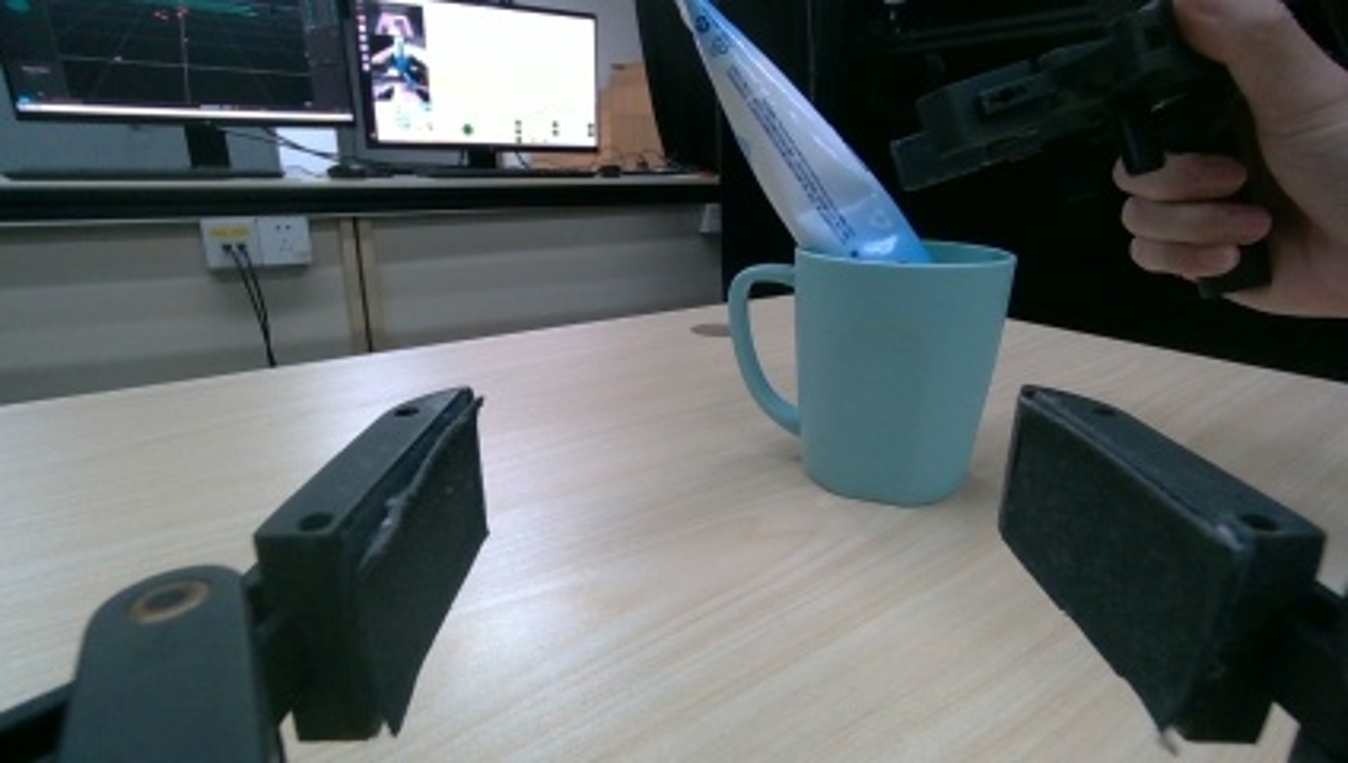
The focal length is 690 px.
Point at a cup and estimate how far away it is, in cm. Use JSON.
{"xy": [901, 322], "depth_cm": 25.9}
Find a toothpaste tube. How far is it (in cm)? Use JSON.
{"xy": [834, 208], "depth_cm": 29.4}
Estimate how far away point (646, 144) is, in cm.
215.8
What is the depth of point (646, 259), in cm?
179.6
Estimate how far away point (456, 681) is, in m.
0.188
